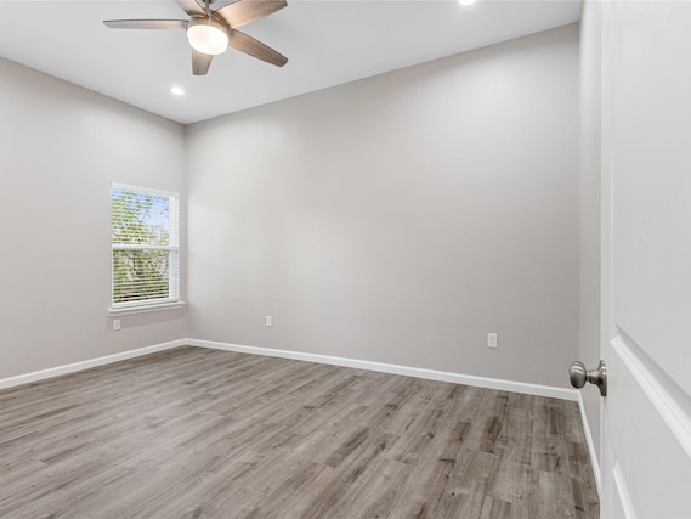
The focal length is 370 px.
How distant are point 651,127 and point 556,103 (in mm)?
3089

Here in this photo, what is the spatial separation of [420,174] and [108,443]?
10.5 feet

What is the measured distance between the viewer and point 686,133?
0.32 m

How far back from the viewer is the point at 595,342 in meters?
1.90

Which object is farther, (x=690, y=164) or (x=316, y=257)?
(x=316, y=257)

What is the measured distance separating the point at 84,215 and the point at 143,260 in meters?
0.87

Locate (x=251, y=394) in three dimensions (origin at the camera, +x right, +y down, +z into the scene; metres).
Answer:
(-0.79, 1.14, 3.13)

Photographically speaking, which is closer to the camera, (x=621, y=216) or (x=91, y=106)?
(x=621, y=216)

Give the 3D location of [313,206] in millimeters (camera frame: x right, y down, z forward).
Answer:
(-352, -599, 4106)

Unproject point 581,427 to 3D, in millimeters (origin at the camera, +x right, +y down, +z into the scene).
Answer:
(1579, 1122, 2443)

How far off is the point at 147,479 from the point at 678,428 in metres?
2.31

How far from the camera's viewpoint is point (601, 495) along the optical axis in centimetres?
76

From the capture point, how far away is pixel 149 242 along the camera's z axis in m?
4.69

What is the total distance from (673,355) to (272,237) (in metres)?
4.23

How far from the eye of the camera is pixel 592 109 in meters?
2.08

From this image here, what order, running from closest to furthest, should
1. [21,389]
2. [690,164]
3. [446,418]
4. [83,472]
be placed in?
[690,164], [83,472], [446,418], [21,389]

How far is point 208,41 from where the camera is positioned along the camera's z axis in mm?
2481

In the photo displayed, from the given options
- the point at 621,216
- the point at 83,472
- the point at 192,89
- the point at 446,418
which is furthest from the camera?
the point at 192,89

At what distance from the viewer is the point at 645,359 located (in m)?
0.46

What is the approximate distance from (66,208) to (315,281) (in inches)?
105

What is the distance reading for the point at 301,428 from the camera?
2483mm

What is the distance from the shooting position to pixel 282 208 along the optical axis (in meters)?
4.32

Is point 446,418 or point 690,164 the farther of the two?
point 446,418
